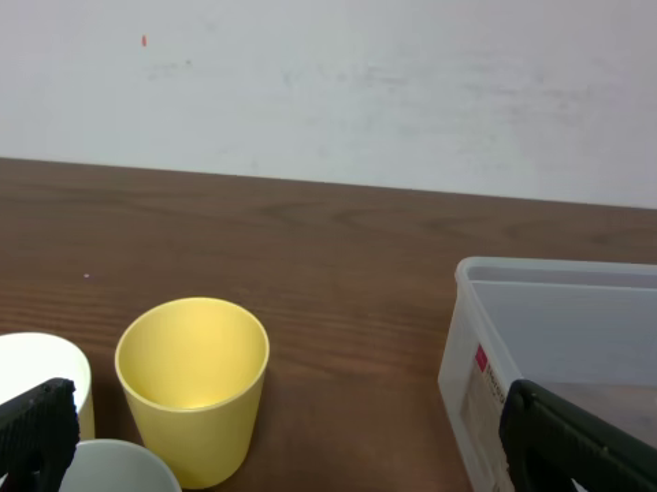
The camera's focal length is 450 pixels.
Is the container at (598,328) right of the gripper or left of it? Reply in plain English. Hmm, right.
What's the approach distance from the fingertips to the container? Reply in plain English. It's 17.7 cm.
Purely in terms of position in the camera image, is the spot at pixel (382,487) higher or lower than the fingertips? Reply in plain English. The spot at pixel (382,487) is lower in the camera image.
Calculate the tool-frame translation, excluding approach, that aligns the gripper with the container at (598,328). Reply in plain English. Shift 21.7 cm right and 11.2 cm down.
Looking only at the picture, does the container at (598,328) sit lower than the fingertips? No.
